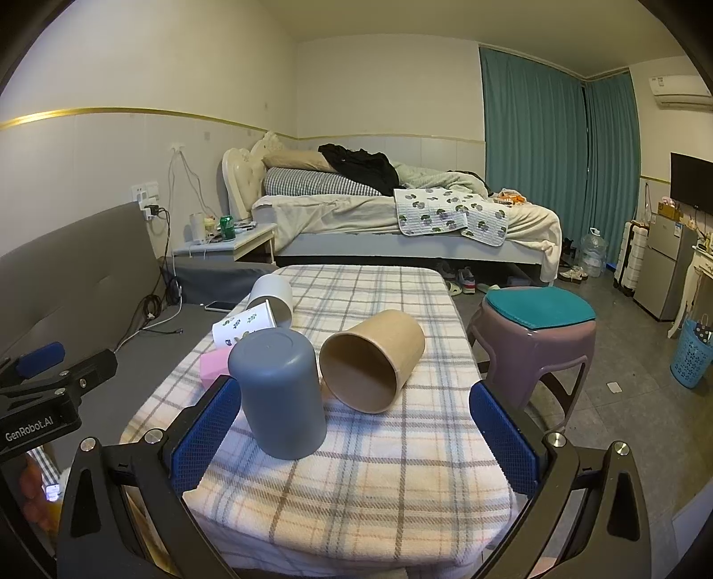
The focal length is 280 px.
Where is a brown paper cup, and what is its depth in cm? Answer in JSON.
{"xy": [367, 362], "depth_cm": 31.0}
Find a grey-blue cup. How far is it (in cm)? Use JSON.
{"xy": [273, 362], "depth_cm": 17.7}
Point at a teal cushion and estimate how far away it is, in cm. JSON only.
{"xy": [535, 308], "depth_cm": 52.2}
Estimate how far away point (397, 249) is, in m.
1.512
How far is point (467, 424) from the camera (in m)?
0.231
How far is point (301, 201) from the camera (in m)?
1.543
